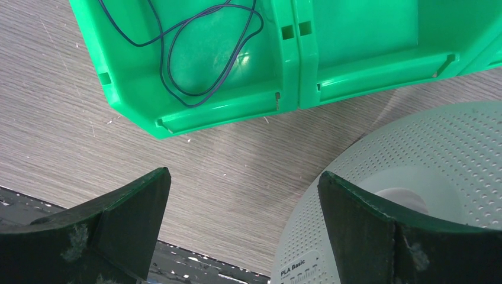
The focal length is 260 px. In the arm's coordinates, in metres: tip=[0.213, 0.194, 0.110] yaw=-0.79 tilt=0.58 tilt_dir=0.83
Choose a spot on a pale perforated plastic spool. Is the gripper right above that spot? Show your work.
Pale perforated plastic spool: pixel (429, 155)
Where the gripper would land: (247, 133)
Error right in the image ≈ 0.117 m
Error up in the image ≈ 0.008 m, after correcting for the viewing angle (in raw pixels, the point is below the landing spot)
Image right, in the arm's axes = (cos(yaw), sin(yaw)) = (cos(-0.79), sin(-0.79)) = (0.704, -0.710)
Image up, in the arm's axes = (-sin(yaw), cos(yaw)) = (0.710, 0.704)
Move = error right × image right + error up × image up = 0.117 × (0.704, -0.710) + 0.008 × (0.710, 0.704) = (0.088, -0.077) m
Target = tip + move = (0.213, 0.194) + (0.088, -0.077) = (0.301, 0.117) m
Length of the move = √(0.088² + (-0.077)²) = 0.117 m
Lined up (within 0.02 m)? 0.117 ≥ 0.02, so no
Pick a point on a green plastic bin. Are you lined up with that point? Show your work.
Green plastic bin: pixel (379, 45)
Where the gripper would land: (247, 133)
Error right in the image ≈ 0.111 m
Error up in the image ≈ 0.079 m
Image right, in the arm's axes = (cos(yaw), sin(yaw)) = (cos(-0.79), sin(-0.79)) = (0.704, -0.710)
Image up, in the arm's axes = (-sin(yaw), cos(yaw)) = (0.710, 0.704)
Move = error right × image right + error up × image up = 0.111 × (0.704, -0.710) + 0.079 × (0.710, 0.704) = (0.134, -0.023) m
Target = tip + move = (0.213, 0.194) + (0.134, -0.023) = (0.347, 0.171) m
Length of the move = √(0.134² + (-0.023)²) = 0.136 m
Lined up (within 0.02 m)? 0.136 ≥ 0.02, so no
